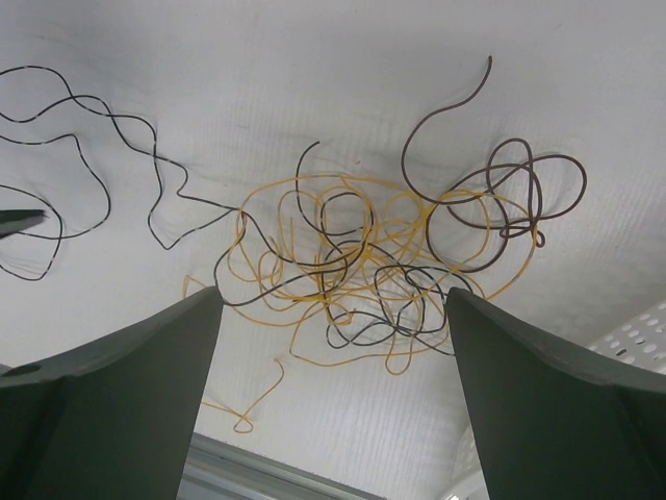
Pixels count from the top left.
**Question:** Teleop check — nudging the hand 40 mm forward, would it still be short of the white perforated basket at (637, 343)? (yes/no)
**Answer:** no

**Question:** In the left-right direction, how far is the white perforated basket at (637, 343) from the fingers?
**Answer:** right by 164 mm

